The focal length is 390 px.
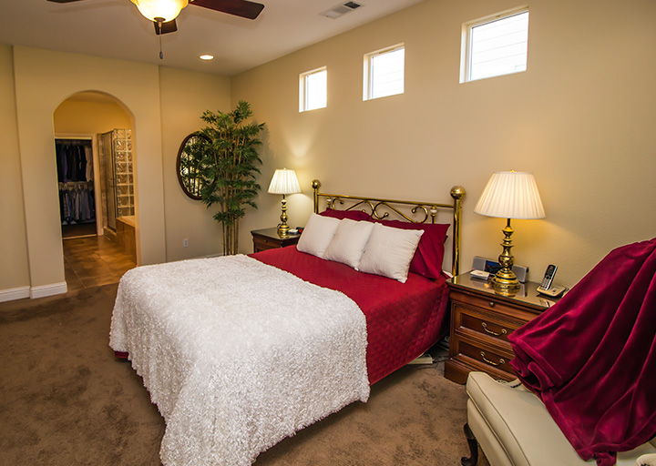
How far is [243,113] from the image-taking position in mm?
4734

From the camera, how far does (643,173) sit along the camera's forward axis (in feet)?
7.00

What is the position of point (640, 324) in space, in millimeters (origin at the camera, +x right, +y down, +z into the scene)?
(1122, 328, 1382)

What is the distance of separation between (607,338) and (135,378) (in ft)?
8.96

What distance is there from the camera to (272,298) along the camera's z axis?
7.43 feet

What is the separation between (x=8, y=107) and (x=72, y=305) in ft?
7.05

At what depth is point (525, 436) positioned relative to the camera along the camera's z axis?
4.66ft

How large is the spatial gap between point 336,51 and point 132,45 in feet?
7.03

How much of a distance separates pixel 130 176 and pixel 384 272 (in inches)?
234

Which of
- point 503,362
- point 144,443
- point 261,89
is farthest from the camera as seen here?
point 261,89

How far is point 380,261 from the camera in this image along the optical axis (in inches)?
110

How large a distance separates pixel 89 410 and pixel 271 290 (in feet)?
4.20

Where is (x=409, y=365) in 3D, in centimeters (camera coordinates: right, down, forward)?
(59, 97, 281)

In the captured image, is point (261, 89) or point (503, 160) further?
point (261, 89)

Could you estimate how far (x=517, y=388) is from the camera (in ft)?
5.79

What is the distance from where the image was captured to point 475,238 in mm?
2908

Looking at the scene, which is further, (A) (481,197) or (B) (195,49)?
(B) (195,49)

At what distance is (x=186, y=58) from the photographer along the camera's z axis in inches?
179

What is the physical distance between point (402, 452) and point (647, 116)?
223 centimetres

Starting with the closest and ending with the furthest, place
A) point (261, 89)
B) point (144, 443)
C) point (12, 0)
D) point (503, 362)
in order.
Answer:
point (144, 443) < point (503, 362) < point (12, 0) < point (261, 89)

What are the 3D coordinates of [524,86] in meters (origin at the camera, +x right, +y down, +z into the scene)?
(1.30, -0.97, 2.55)

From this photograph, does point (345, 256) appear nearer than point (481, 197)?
No

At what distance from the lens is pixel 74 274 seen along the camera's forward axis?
512 cm
